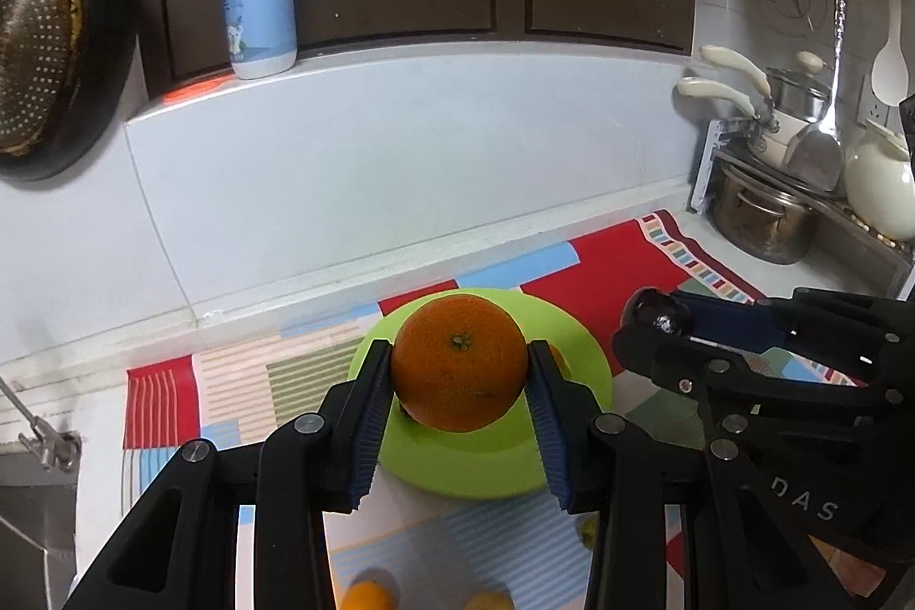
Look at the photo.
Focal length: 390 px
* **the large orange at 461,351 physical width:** 0.037 metres
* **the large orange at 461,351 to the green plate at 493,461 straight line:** 0.206 metres
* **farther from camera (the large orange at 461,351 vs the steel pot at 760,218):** the steel pot
